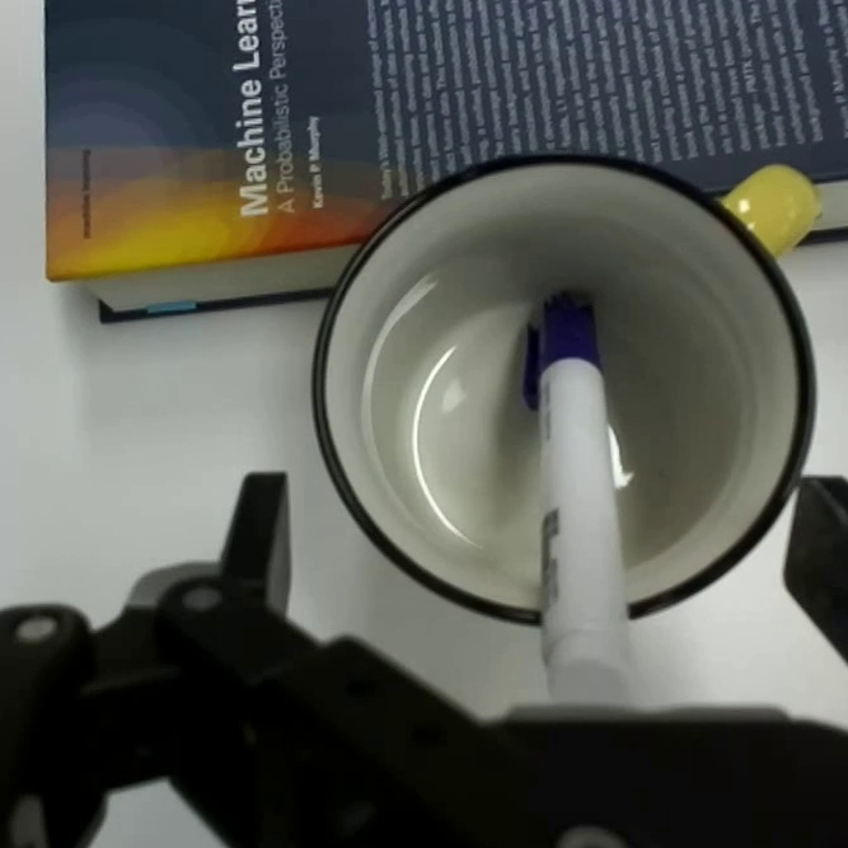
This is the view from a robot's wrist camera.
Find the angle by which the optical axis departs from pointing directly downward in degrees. 11
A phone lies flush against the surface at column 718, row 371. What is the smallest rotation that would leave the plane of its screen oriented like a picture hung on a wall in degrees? 22
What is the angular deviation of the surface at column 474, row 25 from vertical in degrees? 89
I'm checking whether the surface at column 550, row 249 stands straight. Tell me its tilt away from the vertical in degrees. 12
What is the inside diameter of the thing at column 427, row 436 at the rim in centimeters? 9
